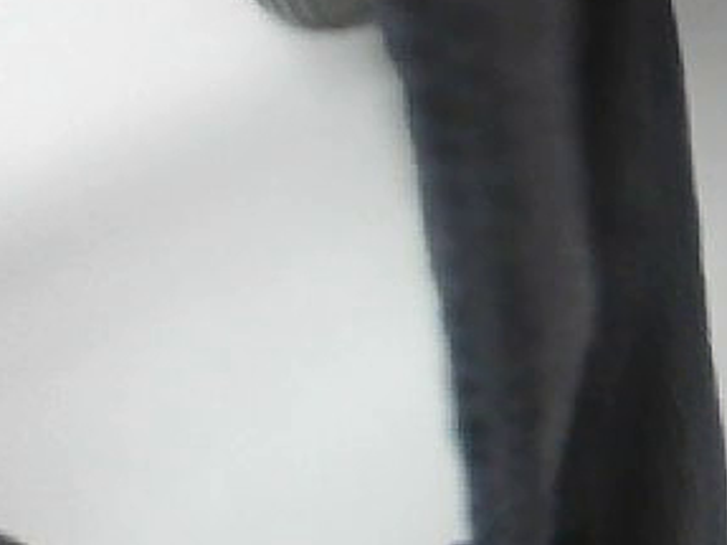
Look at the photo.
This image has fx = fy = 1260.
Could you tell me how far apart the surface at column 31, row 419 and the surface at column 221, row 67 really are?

My estimate is 15.5 cm.

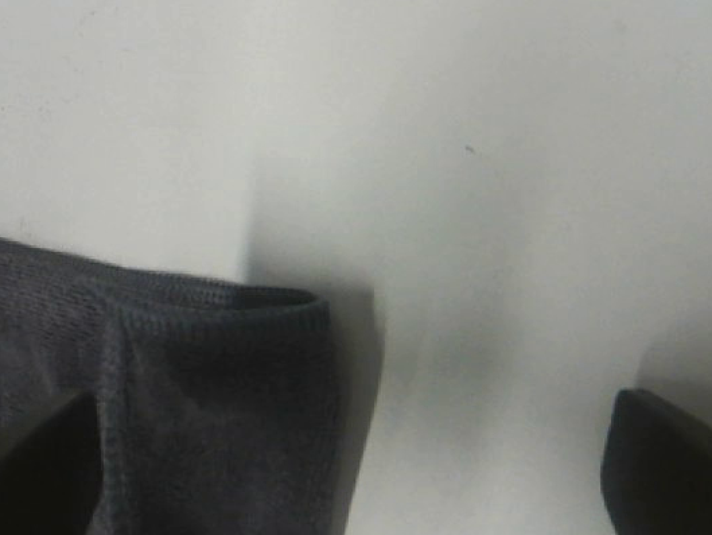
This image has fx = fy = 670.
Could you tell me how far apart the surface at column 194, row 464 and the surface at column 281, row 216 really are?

My estimate is 6.2 cm.

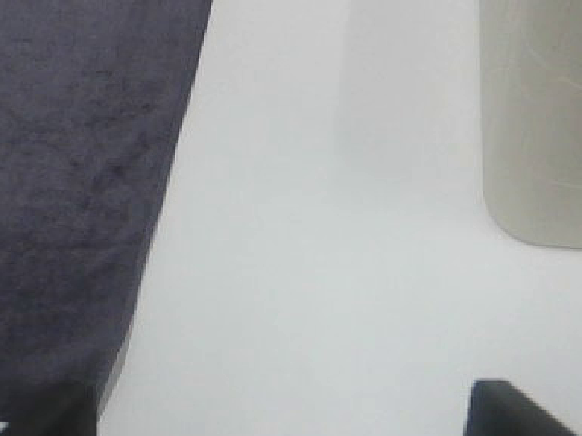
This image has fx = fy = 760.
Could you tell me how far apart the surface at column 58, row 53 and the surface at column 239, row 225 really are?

My estimate is 18.2 cm.

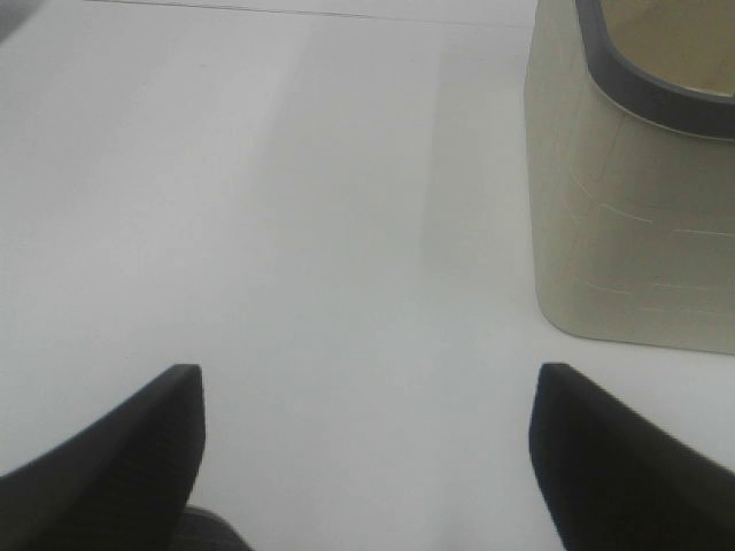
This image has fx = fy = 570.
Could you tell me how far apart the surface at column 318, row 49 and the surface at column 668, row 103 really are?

My estimate is 44.7 cm.

